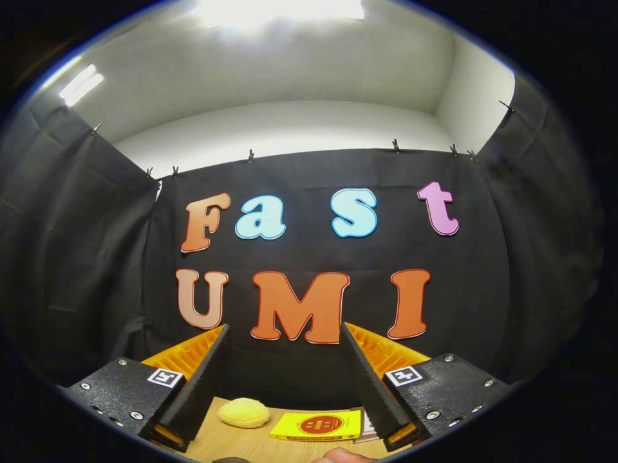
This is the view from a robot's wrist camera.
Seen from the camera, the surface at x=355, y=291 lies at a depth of 73.6 cm.
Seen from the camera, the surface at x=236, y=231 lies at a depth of 94.0 cm.
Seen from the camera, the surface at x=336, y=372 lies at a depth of 61.8 cm.
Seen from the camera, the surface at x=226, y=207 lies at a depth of 102.0 cm.
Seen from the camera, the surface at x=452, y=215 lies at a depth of 80.8 cm.
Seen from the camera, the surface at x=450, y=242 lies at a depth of 75.8 cm.
